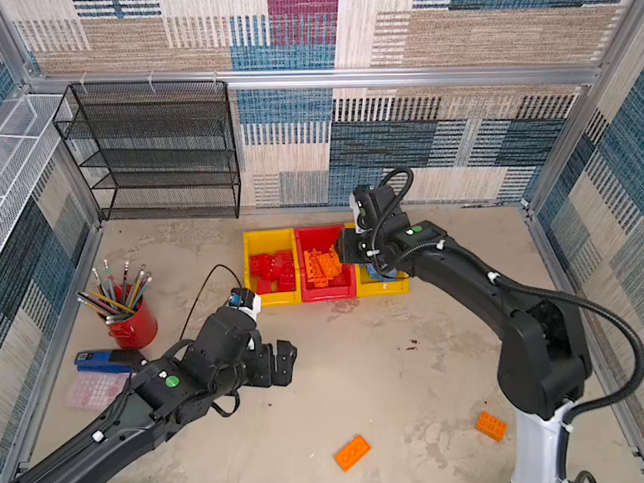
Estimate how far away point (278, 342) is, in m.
0.701
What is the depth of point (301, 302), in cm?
101.4
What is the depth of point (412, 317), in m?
1.025
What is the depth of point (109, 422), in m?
0.495
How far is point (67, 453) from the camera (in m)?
0.465
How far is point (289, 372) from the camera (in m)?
0.692
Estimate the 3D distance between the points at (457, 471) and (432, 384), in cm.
16.9
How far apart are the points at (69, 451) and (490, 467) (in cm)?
70.7
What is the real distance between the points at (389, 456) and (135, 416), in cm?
51.4
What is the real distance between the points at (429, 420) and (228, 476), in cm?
38.9
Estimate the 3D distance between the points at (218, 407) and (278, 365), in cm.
11.0
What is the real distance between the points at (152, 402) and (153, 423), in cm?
3.7
